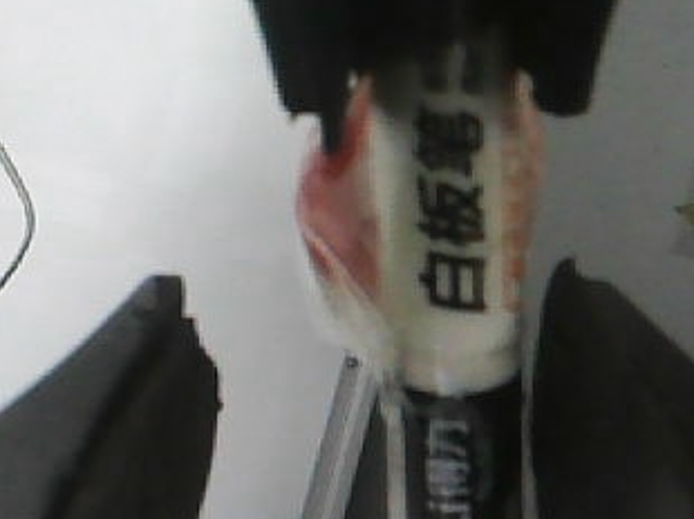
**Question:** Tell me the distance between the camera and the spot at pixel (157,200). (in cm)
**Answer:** 37.5

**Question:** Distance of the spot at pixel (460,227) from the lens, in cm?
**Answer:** 11.7

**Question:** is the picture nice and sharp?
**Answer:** no, it's pretty blurry and grainy, though the big printed characters can still be made out.

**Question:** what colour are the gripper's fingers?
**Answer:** black

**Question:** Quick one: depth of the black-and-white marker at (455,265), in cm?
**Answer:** 11.9

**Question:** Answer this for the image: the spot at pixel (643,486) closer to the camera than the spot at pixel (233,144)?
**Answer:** Yes.

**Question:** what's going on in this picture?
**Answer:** a close-up of a whiteboard marker with chinese writing on it, in some clear plastic wrapping, between dark gripper parts above a pale surface.

